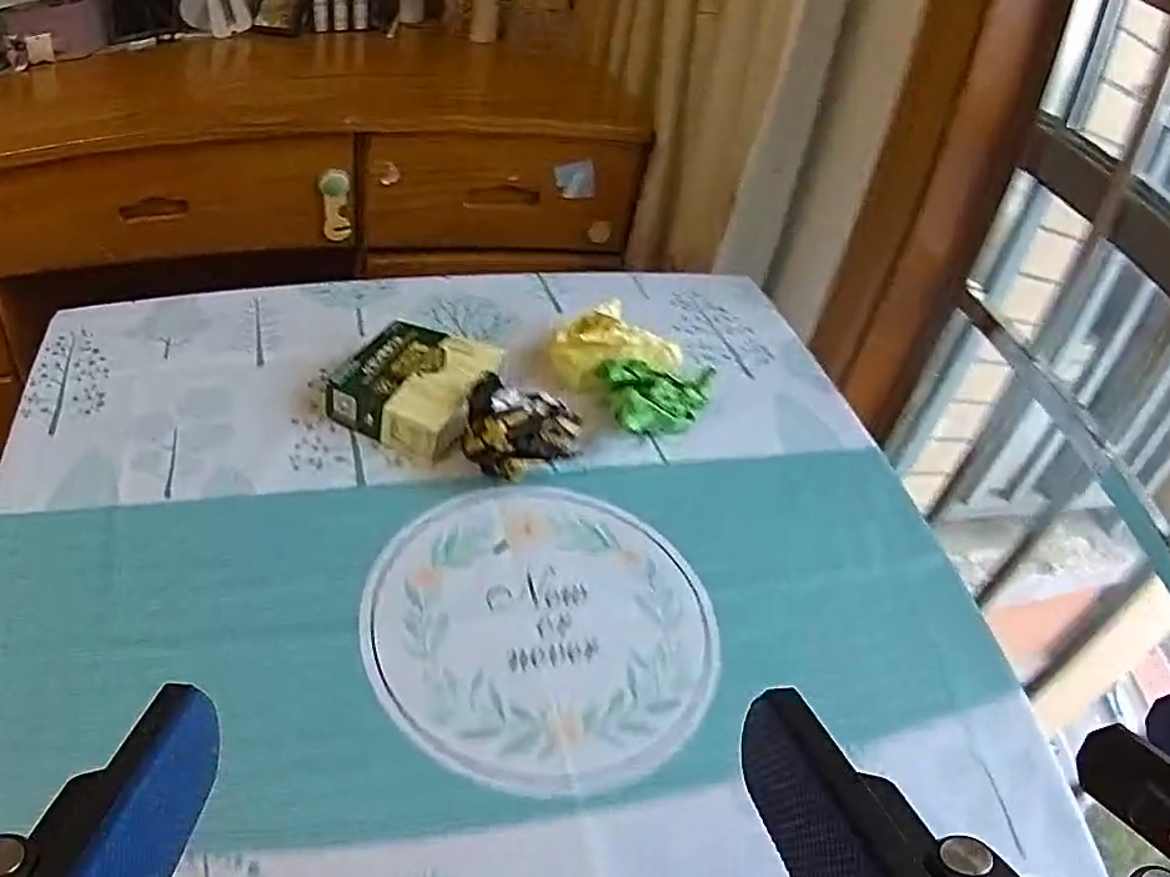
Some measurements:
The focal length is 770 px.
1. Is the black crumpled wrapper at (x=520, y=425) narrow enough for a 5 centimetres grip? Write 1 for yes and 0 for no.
0
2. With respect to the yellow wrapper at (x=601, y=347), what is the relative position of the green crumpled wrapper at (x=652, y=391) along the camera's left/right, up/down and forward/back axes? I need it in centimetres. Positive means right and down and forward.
+3.4, +3.4, -1.5
